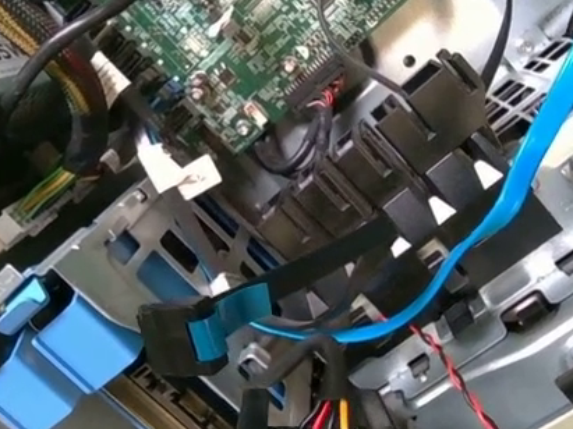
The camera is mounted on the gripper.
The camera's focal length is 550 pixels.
is point x=254, y=45 further away than 14 cm from cam -> yep
what is distance of point x=399, y=9 to the camera
Use cm. -> 27.3
How far is point x=400, y=322 from me, looking through this camera? Use cm. -> 19.5
